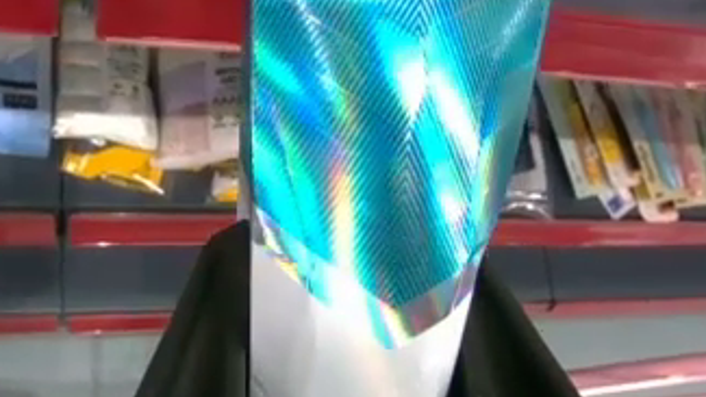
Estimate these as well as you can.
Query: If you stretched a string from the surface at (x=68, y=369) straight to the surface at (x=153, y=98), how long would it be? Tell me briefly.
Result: 58.2cm
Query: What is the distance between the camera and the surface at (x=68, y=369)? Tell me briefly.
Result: About 107.5cm.
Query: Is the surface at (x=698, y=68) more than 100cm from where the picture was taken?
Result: No
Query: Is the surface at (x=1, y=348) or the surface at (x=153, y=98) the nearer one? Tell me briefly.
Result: The surface at (x=153, y=98).
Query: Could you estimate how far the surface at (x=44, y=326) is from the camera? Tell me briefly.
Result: Approximately 101.9cm.
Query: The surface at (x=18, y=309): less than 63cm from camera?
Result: No
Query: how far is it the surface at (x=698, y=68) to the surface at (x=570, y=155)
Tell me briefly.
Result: The distance is about 43.2cm.
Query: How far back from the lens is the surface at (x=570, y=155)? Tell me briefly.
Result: It's 89.6cm away.
